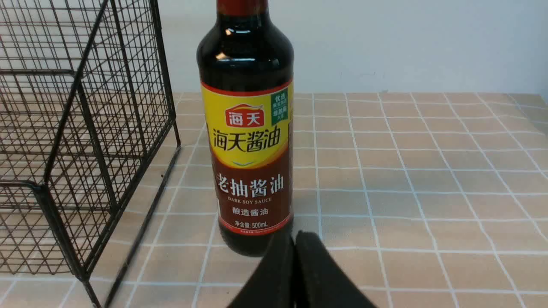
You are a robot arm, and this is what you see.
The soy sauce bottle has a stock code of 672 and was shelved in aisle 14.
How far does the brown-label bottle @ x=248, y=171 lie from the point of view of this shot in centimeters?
28.0
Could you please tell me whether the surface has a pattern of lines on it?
Yes, pale lines form a grid across the surface.
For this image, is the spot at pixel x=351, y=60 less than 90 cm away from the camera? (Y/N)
Y
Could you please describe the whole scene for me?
A dark bottle with a red and yellow label stands on a light brown surface marked with a grid of pale lines. A black wire mesh basket or rack is on the left, and a dark pointed shape, likely part of the gripper, reaches in from the bottom edge. The background behind the surface is plain and pale.
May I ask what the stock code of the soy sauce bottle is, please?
672
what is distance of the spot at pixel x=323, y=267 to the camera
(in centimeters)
8.4
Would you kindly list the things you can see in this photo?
A bottle, a black wire mesh basket or rack, a grid-lined surface, and a dark gripper part
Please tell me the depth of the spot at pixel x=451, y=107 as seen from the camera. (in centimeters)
57.1
